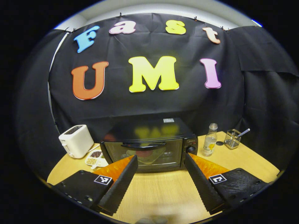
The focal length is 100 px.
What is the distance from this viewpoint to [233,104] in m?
0.64

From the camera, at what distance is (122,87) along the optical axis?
0.59m

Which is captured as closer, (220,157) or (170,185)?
(170,185)

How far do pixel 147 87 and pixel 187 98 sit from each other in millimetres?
278

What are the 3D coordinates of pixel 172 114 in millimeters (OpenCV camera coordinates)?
(143, 22, 631)

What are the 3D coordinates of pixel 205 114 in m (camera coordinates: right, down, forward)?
(0.401, 0.020, 0.645)

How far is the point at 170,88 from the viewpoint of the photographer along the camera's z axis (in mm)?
620

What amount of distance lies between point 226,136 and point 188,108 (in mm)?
330

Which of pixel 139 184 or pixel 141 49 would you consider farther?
pixel 141 49

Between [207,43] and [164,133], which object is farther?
[207,43]

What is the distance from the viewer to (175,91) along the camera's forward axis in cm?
61.6

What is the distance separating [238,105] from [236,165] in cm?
69.3

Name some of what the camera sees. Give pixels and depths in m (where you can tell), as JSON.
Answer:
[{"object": "wire basket", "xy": [232, 138]}, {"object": "white divided tray", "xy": [95, 157], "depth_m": 0.397}, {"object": "wooden table", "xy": [157, 193]}, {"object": "curved handle", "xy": [144, 145], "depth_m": 0.261}, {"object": "small dark cap", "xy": [219, 143], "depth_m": 0.423}, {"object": "white toaster", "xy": [76, 140]}]

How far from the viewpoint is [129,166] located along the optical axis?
0.11m

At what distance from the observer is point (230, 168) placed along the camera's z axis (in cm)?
23.5

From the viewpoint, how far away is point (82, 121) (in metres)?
0.59

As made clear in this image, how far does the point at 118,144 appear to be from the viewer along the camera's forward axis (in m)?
0.28

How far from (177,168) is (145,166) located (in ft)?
0.39
